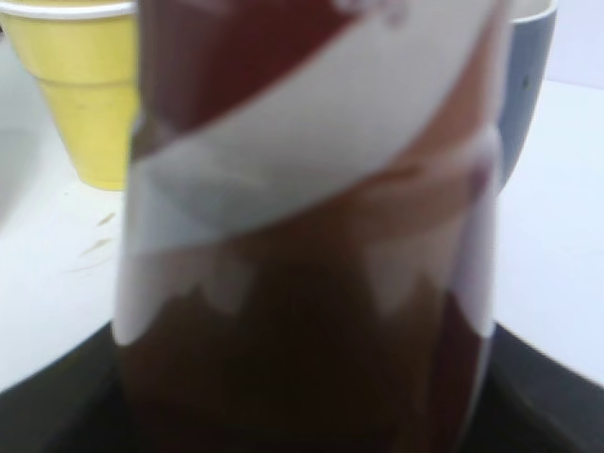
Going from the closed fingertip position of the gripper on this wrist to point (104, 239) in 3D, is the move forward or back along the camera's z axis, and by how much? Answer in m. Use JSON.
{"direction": "forward", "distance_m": 0.056}

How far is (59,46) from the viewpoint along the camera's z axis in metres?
0.150

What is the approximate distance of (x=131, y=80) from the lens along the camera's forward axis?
16.6 centimetres

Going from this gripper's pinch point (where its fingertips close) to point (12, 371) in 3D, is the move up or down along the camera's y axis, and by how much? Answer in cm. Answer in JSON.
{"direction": "down", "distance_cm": 2.1}

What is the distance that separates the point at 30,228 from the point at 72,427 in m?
0.142

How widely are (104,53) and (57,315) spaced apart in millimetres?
86

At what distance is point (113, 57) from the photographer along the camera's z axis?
15.6cm

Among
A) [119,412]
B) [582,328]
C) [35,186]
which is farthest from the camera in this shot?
[35,186]

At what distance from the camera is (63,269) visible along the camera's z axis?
0.164 meters

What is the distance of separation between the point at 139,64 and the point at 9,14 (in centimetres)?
4.0

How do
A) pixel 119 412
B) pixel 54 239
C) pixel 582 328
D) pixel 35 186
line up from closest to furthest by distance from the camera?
pixel 119 412, pixel 582 328, pixel 54 239, pixel 35 186

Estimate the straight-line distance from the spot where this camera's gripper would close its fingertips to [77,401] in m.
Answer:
0.063

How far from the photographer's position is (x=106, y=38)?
0.150 metres

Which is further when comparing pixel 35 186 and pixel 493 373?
pixel 35 186

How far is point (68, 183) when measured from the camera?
0.659 ft

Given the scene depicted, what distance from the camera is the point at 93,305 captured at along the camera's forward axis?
153mm

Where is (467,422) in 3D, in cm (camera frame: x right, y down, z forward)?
(2.7, 3.5, 7.6)

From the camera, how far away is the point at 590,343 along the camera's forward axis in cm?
14.9

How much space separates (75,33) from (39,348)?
9.7 centimetres

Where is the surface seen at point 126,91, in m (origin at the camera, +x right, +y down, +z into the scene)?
(-0.064, -0.043, 0.168)

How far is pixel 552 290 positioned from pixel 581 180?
0.251 feet

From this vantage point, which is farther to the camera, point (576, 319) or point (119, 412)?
point (576, 319)

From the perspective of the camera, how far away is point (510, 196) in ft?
0.668

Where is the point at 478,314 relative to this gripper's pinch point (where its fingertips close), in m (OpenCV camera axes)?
(0.059, 0.010, 0.034)

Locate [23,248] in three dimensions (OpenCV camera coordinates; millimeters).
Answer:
(-103, 14, 171)

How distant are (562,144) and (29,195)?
0.821 ft
